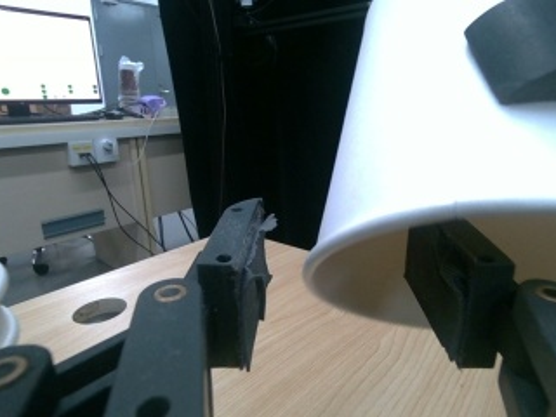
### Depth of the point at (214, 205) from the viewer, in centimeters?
150 cm

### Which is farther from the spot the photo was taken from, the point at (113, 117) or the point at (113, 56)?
The point at (113, 56)

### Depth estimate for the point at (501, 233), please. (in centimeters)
13 cm

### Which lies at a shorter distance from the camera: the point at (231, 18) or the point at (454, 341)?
The point at (454, 341)

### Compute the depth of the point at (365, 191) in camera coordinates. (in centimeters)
6 cm

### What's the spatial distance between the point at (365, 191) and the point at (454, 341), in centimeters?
5 cm

